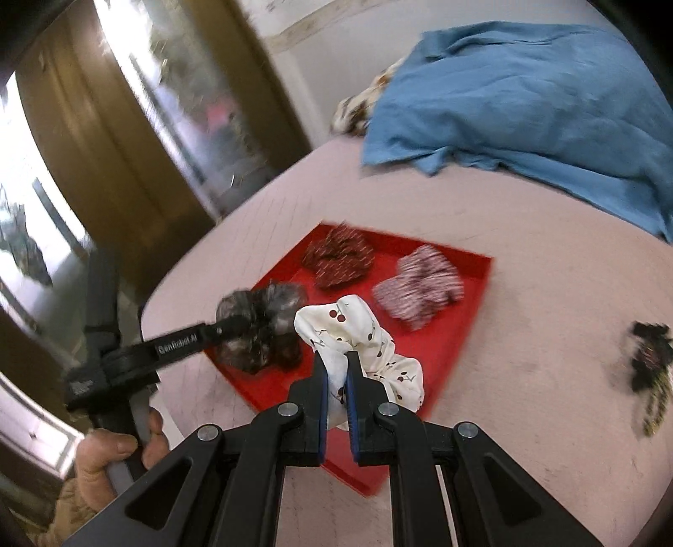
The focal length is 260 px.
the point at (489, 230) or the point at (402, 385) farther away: point at (489, 230)
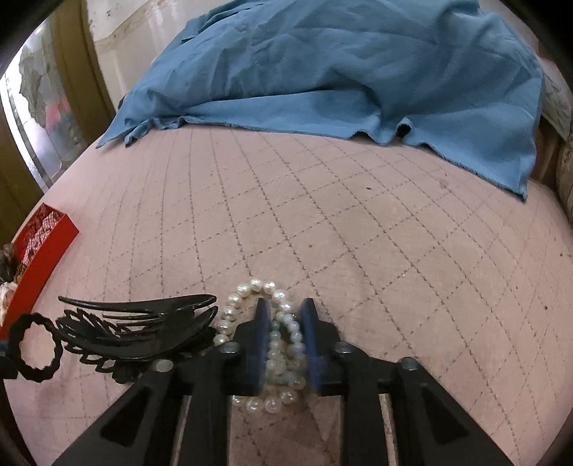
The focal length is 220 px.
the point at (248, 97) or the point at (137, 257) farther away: point at (248, 97)
